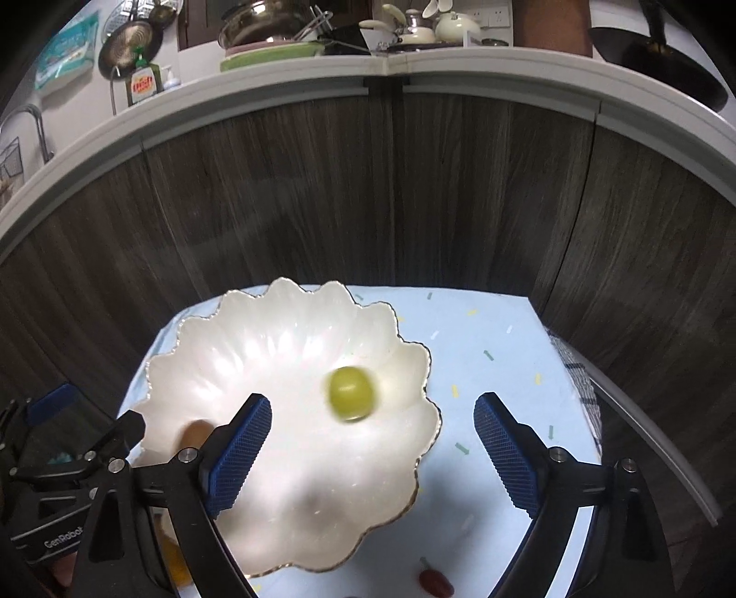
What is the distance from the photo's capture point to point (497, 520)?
0.175 meters

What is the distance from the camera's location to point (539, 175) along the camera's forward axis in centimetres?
28.4

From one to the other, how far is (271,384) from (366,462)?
0.133m

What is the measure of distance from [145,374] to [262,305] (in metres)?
0.205

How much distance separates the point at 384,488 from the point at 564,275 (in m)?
0.339

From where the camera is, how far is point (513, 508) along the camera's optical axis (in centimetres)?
17.9

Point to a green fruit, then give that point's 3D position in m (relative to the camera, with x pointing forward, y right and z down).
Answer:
[351, 393], at (0.244, -0.018, 0.068)

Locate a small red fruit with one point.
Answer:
(435,582)

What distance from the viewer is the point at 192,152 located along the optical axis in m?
0.311

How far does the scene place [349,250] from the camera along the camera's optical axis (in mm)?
602

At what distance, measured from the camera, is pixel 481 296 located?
370mm

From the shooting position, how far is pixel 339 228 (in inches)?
21.88

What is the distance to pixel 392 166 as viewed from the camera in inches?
20.79

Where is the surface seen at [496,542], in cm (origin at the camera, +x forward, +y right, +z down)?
(16.0, 10.1, 18.4)

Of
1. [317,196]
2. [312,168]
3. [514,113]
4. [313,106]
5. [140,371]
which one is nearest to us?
[514,113]

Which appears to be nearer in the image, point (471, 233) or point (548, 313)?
point (548, 313)

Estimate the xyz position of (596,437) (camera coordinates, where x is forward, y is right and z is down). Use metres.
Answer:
(0.206, 0.233, 0.126)

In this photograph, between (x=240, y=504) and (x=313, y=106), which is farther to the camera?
(x=313, y=106)

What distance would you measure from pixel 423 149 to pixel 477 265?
228 mm
